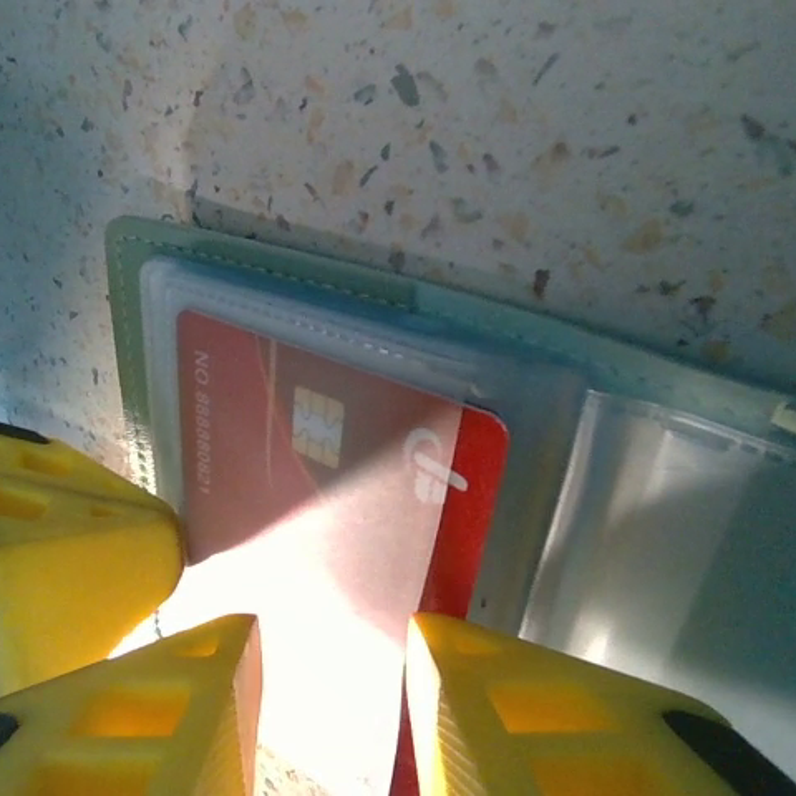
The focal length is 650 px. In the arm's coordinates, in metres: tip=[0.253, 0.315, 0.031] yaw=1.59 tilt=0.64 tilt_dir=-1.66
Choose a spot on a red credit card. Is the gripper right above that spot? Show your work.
Red credit card: at (342, 485)
Where the gripper would land: (368, 611)
Gap right in the image ≈ -0.005 m
Gap up in the image ≈ 0.021 m
Image right, in the arm's axes = (cos(yaw), sin(yaw)) = (cos(1.59), sin(1.59)) = (-0.019, 1.000)
Image up, in the arm's axes = (-sin(yaw), cos(yaw)) = (-1.000, -0.019)
Move = gap right × image right + gap up × image up = -0.005 × (-0.019, 1.000) + 0.021 × (-1.000, -0.019) = (-0.021, -0.005) m
New position = tip + move = (0.253, 0.315) + (-0.021, -0.005) = (0.232, 0.310) m
Length of the move = √((-0.021)² + (-0.005)²) = 0.022 m
Lined up (within 0.02 m)? 0.022 ≥ 0.02, so no
